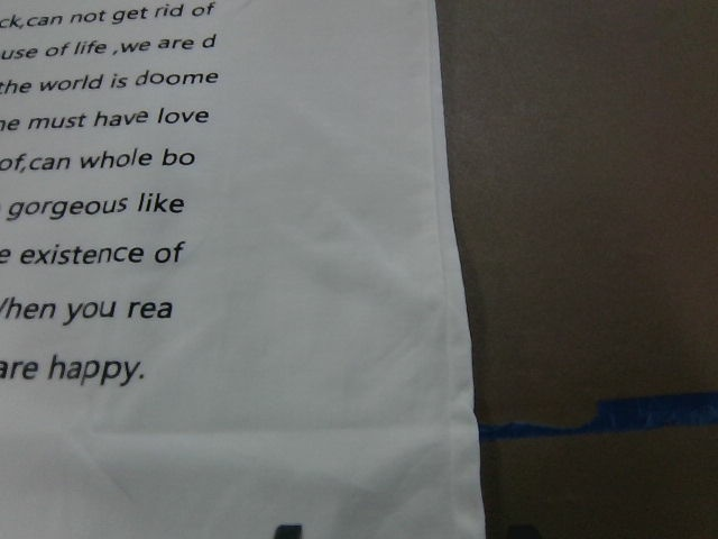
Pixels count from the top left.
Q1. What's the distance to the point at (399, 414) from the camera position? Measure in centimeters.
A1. 16.8

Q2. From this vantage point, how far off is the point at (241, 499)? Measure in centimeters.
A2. 16.1

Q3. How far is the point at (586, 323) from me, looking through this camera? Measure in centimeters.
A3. 17.7

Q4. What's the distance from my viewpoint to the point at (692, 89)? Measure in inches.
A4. 8.4

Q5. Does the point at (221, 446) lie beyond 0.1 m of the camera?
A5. Yes

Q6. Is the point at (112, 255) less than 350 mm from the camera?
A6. Yes

